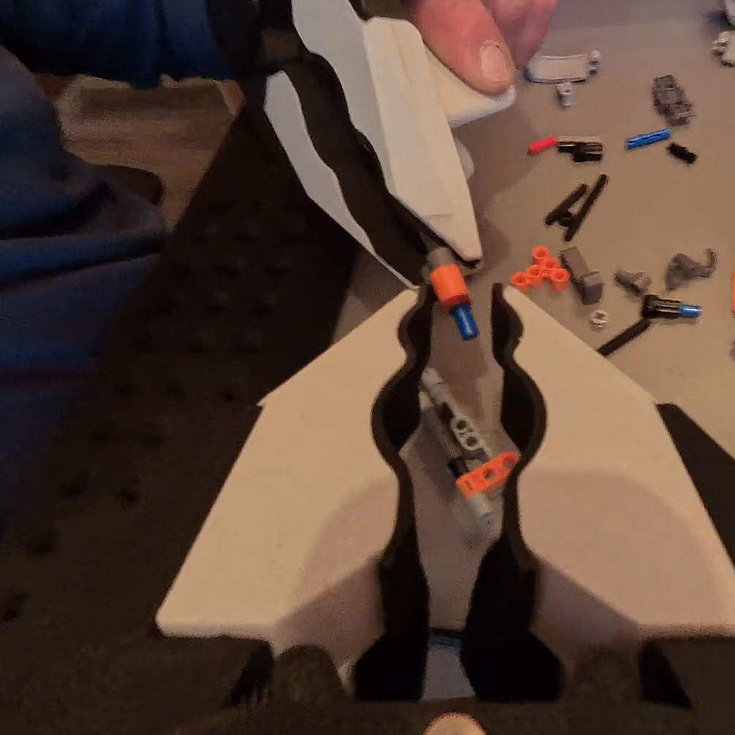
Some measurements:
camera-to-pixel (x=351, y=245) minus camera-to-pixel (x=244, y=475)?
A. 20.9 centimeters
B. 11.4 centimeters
A
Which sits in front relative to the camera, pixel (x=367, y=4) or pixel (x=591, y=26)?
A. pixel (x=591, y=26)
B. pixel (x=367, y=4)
B
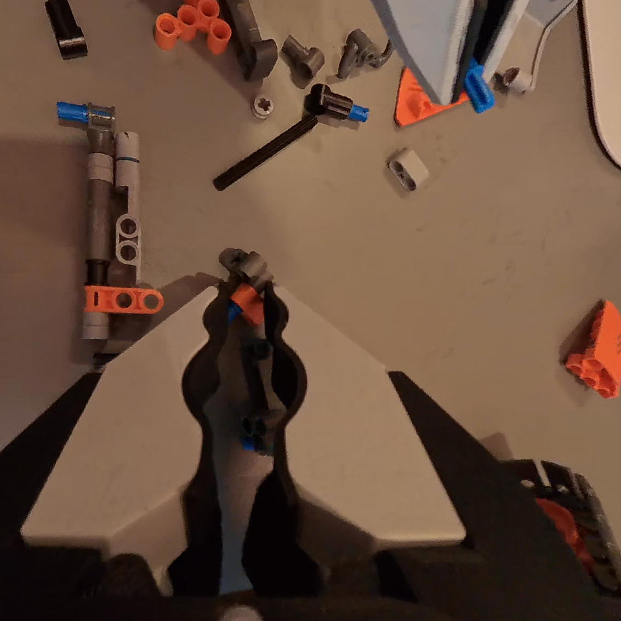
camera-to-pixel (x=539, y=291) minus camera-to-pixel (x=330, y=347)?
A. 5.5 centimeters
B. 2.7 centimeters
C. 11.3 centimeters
C
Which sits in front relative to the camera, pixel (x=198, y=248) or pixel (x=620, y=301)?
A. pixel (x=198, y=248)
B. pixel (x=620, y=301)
A
